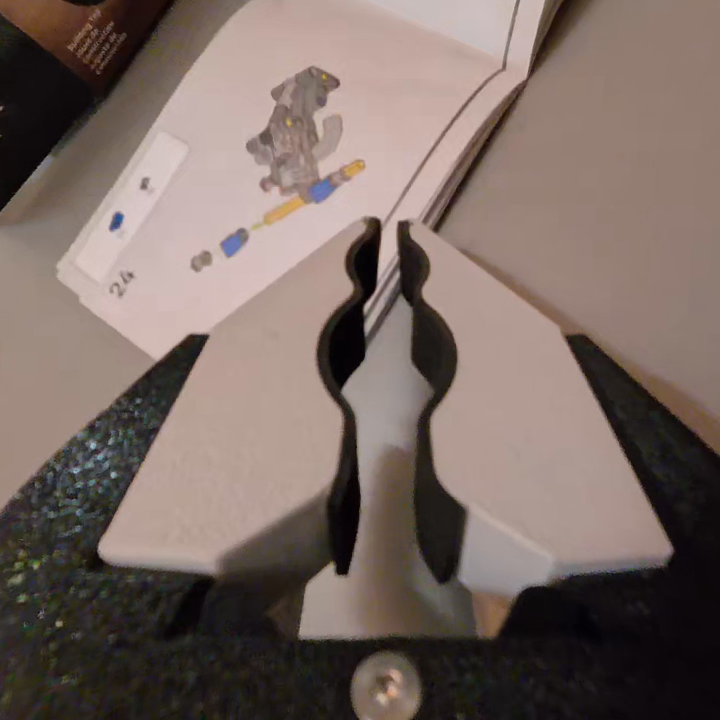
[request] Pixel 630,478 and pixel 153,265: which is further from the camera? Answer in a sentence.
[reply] Pixel 153,265 lies farther out.
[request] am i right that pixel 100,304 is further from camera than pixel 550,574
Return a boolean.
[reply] true
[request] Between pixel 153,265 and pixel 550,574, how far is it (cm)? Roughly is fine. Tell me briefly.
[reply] roughly 17cm
